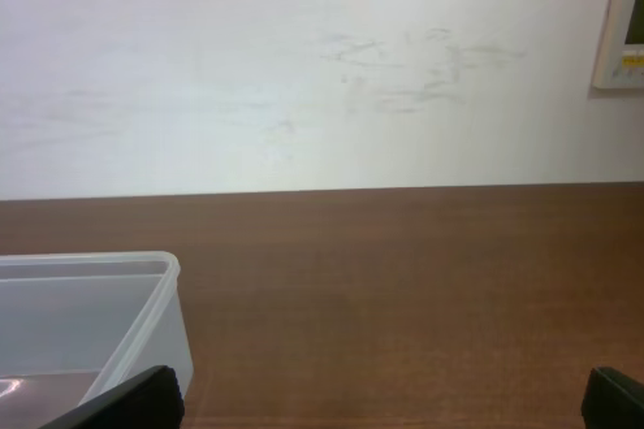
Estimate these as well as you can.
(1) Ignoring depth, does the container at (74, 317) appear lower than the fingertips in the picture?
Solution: no
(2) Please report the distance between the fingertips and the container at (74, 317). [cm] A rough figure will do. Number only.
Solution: 29
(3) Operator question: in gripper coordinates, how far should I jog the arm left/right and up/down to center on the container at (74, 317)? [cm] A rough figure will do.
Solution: left by 22 and down by 11
